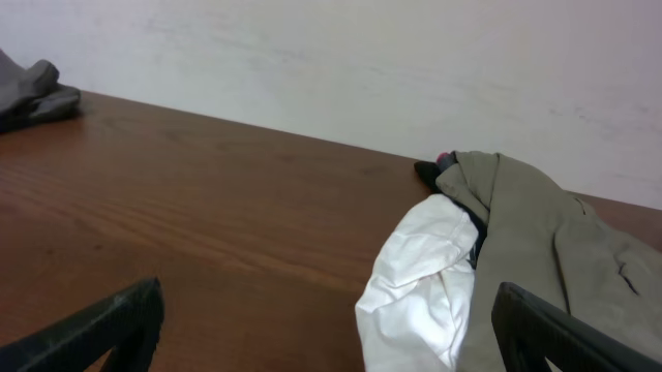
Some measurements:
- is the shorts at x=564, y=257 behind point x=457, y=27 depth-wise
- Nope.
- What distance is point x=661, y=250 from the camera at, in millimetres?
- 466 millimetres.
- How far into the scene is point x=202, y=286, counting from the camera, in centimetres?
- 29.7 centimetres.
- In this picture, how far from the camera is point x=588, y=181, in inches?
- 22.6 inches.
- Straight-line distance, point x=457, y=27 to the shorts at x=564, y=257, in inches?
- 13.7 inches.
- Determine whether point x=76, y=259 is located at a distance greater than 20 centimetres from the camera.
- Yep.
